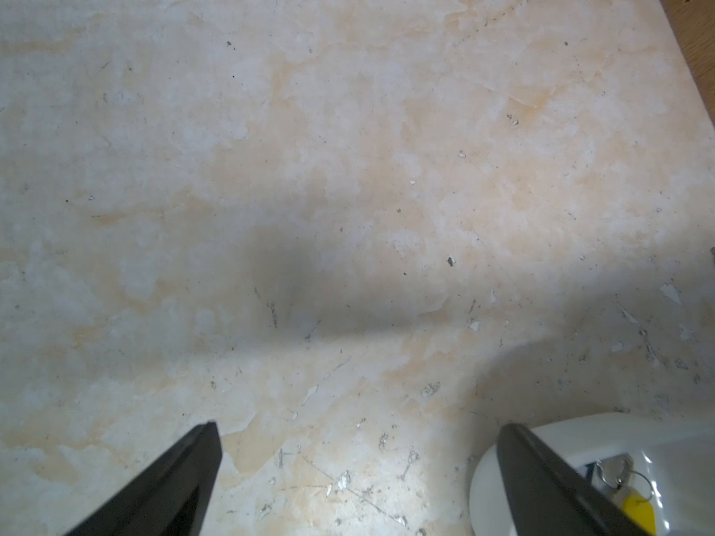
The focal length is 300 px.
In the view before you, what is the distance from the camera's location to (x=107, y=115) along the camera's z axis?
0.721 feet

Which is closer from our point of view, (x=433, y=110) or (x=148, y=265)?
(x=148, y=265)

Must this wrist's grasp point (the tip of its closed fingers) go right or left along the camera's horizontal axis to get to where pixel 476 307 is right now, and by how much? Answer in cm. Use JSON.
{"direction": "right", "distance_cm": 8.2}

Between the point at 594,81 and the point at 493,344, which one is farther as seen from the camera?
the point at 594,81

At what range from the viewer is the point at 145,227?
0.208 meters

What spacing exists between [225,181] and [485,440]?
9.63 inches

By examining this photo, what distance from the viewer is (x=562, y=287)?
21.8 centimetres

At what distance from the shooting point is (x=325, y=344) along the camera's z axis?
203 mm

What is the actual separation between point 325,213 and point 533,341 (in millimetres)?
173

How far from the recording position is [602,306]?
0.713ft

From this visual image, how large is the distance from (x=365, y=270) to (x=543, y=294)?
0.437 feet

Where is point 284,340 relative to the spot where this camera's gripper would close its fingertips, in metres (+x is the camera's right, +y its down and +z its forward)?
(-0.052, -0.005, 0.106)

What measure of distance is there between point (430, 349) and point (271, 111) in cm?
20.0

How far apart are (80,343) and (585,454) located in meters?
0.293

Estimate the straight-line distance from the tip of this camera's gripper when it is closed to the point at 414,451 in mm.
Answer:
122

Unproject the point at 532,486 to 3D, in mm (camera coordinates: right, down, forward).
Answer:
(48, 56, 79)

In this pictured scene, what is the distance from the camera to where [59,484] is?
18.2 centimetres

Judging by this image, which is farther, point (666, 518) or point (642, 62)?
point (642, 62)

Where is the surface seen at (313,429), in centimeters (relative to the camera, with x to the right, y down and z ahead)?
(-2.8, 9.7, 19.4)

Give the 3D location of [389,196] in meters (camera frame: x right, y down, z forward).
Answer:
(0.024, -0.050, 0.222)

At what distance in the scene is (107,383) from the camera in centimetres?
19.2

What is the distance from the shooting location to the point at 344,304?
207 millimetres

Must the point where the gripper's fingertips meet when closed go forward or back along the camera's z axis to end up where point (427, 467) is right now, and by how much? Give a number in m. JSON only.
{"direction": "forward", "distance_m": 0.098}

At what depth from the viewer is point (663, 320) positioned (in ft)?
0.717

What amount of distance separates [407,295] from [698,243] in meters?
0.242
